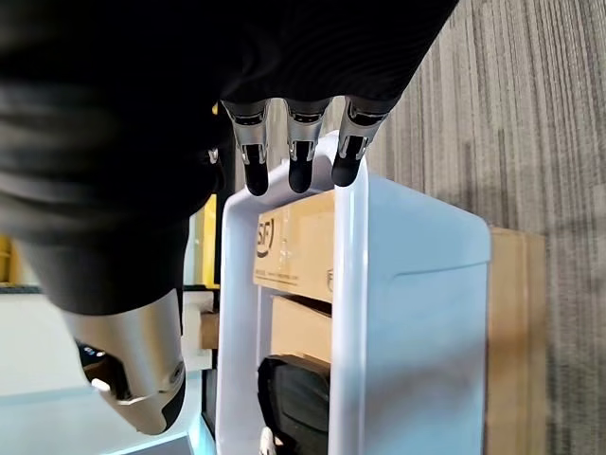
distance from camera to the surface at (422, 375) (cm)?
Approximately 30.0 centimetres
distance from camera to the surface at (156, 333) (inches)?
Approximately 3.1 inches
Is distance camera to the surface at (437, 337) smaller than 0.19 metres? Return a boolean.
False
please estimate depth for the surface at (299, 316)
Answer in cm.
Approximately 44.4 centimetres
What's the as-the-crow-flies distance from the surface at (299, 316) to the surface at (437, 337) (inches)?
Approximately 7.5 inches
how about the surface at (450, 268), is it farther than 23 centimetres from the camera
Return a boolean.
True
